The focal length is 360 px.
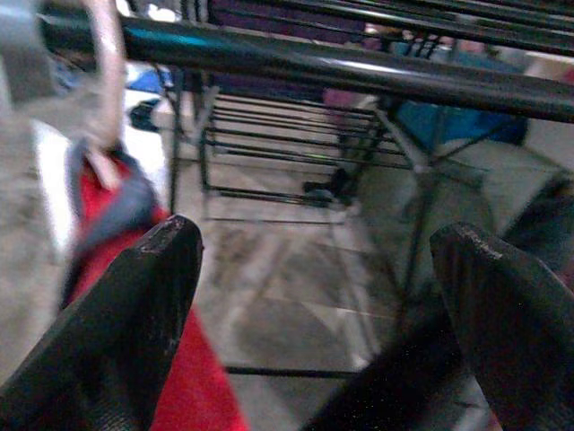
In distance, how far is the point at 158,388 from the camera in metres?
0.07

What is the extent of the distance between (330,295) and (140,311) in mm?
1011

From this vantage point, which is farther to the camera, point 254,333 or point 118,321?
point 254,333

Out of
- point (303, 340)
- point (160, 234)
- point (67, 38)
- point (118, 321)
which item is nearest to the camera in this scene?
point (118, 321)

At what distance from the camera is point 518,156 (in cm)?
78.0

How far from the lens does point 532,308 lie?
0.06 m

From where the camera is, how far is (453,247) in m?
0.09

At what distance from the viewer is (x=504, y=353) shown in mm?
70

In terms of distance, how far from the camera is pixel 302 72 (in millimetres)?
146

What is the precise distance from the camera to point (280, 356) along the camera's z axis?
87.0cm

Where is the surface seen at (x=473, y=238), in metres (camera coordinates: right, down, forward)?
(0.044, 0.006, 0.085)

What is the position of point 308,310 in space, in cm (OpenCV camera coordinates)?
(5.7, 26.7, 98.8)

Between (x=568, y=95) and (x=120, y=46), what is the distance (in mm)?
189

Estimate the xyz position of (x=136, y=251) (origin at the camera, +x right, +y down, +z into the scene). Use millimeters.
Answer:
(-31, 8, 75)

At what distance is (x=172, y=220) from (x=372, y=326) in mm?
958

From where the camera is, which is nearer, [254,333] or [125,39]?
[125,39]

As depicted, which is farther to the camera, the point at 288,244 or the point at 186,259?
the point at 288,244

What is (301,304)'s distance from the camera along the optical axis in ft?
3.28

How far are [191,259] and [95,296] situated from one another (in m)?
0.03

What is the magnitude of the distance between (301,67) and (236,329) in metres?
0.86

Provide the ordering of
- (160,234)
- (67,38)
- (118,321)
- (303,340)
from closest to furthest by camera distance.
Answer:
(118,321), (160,234), (67,38), (303,340)

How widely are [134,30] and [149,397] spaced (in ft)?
0.41

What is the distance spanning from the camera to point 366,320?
98.1 cm
